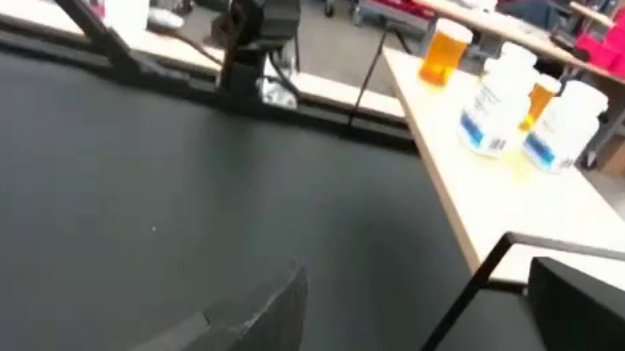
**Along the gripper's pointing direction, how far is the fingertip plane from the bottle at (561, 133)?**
~32.0 centimeters

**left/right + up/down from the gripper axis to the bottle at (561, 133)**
right 17.1 centimeters / down 3.1 centimeters

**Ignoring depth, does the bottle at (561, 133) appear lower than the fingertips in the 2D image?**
no

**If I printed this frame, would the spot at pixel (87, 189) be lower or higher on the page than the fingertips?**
higher

